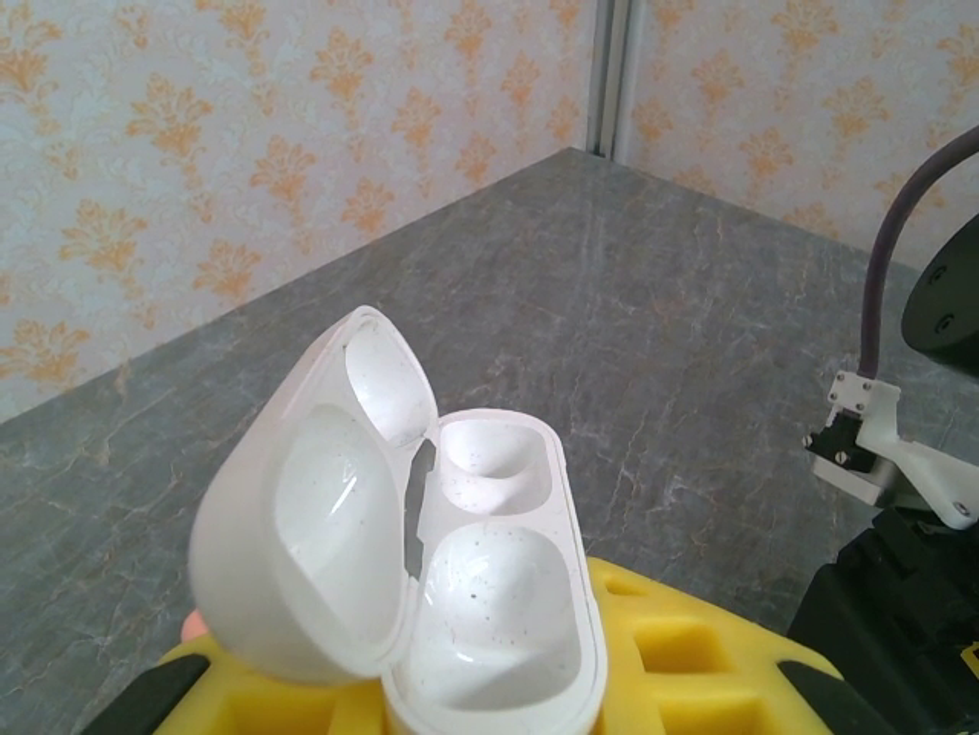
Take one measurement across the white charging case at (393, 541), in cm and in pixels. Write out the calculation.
Actual size ~ 4.4 cm
Edges: (241, 439), (604, 684)
Size in pixels = sqrt((604 - 241)**2 + (684 - 439)**2) = 438 px
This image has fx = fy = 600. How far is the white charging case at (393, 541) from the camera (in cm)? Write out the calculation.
Distance from the camera = focal length * actual size / size in pixels = 600 * 4.4 / 438 = 6.0 cm
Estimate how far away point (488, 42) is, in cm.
57.7
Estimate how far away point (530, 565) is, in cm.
7.2
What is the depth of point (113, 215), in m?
0.415
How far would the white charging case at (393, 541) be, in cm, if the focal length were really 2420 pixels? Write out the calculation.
Distance from the camera = focal length * actual size / size in pixels = 2420 * 4.4 / 438 = 24.3 cm
